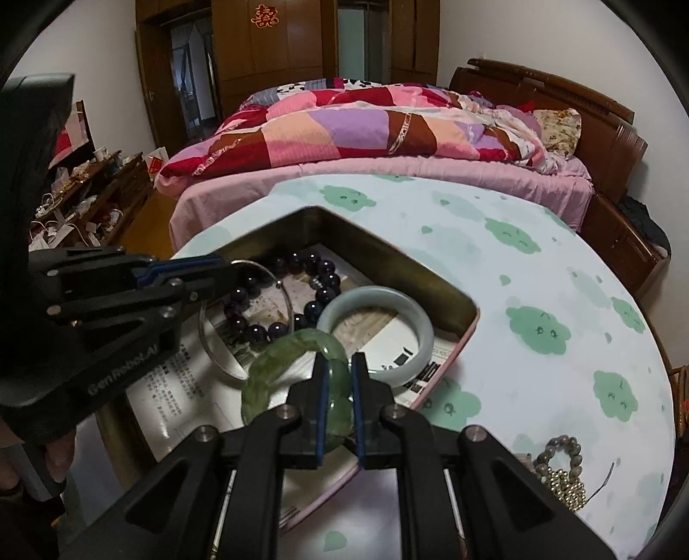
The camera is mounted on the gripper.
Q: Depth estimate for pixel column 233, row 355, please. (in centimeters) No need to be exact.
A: 16 centimetres
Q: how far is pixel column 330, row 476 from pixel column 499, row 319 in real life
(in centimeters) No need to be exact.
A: 16 centimetres
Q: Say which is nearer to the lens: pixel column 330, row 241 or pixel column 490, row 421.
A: pixel column 490, row 421
